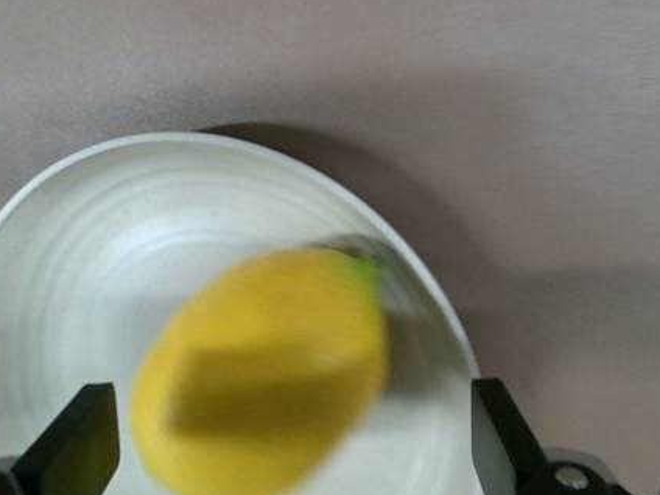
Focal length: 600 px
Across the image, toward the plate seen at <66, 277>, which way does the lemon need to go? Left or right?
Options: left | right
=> left
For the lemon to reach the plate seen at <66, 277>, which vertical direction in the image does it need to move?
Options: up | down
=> up
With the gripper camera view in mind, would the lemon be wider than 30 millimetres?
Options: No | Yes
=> Yes
